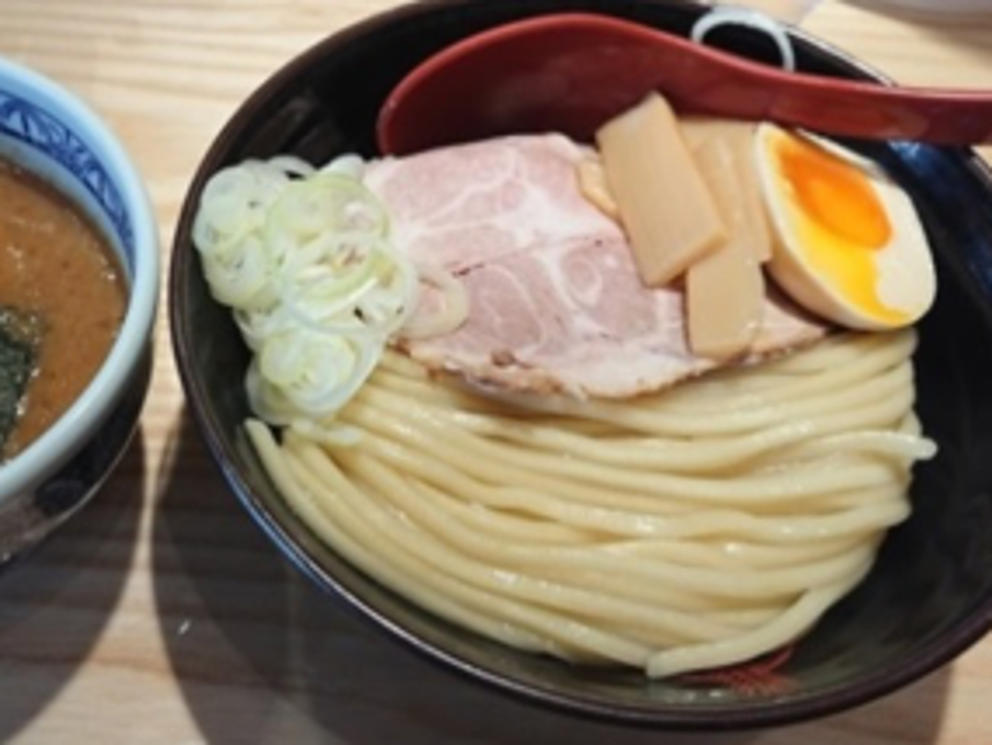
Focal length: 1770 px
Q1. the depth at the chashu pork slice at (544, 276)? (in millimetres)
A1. 400 millimeters.

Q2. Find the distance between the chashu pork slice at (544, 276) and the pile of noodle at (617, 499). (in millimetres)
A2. 55 millimeters.

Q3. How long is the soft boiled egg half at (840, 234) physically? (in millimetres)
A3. 55 millimeters.

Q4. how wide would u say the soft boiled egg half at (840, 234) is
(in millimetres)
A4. 34 millimeters.

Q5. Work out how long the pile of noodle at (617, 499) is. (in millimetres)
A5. 129 millimeters.

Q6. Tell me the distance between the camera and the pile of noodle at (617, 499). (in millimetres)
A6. 377 millimeters.

